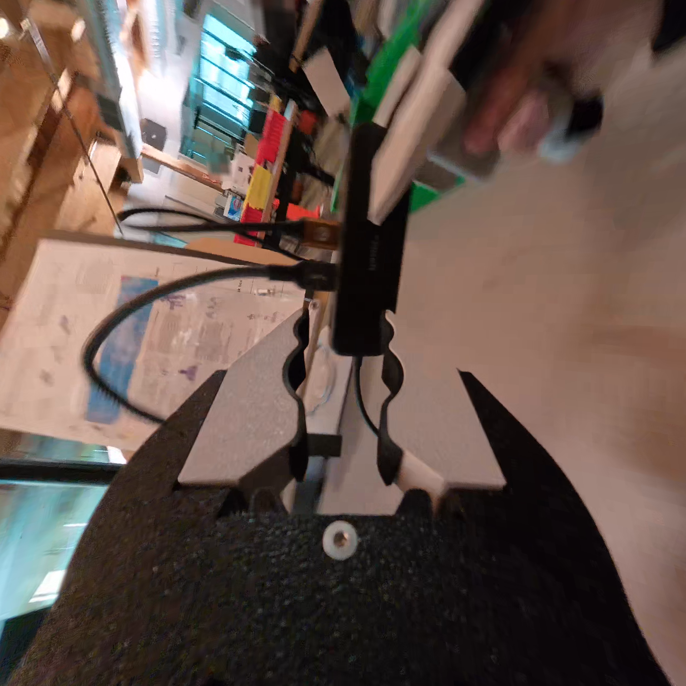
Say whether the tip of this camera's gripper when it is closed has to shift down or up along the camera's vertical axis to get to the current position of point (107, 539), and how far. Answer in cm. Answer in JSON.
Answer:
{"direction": "down", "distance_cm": 5.1}

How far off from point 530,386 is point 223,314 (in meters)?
0.38

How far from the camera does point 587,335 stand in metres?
0.21

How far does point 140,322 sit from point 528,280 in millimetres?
483

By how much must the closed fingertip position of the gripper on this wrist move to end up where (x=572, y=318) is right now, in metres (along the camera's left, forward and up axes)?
(-0.173, 0.064, 0.004)

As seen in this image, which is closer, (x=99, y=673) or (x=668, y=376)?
(x=99, y=673)

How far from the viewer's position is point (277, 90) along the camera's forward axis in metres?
4.18

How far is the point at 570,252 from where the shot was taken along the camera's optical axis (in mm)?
229

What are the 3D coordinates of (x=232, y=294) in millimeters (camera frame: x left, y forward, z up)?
(163, 424, 72)

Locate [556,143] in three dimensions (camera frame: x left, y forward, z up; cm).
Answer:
(-13.6, 18.3, 12.7)

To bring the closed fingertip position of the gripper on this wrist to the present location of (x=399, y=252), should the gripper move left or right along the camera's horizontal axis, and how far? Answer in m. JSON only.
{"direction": "right", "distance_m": 0.031}

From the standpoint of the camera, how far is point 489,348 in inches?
10.66

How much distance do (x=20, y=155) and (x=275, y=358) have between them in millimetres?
5121

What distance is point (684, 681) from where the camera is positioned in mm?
136

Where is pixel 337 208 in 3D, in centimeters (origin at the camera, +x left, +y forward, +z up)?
(0.8, 45.1, 21.0)

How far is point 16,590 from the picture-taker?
14.056 feet

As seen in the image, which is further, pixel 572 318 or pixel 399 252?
pixel 572 318

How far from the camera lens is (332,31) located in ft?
8.46

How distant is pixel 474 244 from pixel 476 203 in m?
0.05

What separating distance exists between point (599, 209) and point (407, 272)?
0.22 meters

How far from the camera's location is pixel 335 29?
8.500 ft

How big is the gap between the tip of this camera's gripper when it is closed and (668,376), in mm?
192

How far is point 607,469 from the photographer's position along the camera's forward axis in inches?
7.06

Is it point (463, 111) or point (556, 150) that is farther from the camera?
point (556, 150)

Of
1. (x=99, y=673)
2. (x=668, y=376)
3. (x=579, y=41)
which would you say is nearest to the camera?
(x=99, y=673)

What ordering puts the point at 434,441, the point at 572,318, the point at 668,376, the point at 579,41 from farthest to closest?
1. the point at 572,318
2. the point at 668,376
3. the point at 579,41
4. the point at 434,441

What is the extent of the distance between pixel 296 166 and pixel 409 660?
89.66 inches
